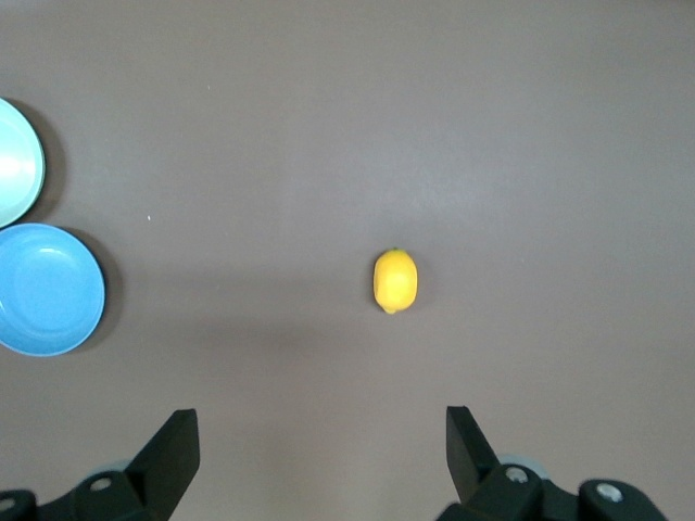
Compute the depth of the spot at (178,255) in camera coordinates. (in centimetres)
Relative to the camera, the spot at (178,255) sits at a depth of 63.6 cm.
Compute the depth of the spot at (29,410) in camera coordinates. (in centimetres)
Relative to the camera, the spot at (29,410) sits at a depth of 66.8 cm.
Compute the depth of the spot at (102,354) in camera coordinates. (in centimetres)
Relative to the camera, the spot at (102,354) sits at a depth of 65.5 cm.
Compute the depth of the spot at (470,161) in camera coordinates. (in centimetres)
Relative to the camera, the spot at (470,161) sits at a depth of 61.2 cm.
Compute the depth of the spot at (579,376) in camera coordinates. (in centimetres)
Relative to the camera, the spot at (579,376) sits at a depth of 64.3 cm.
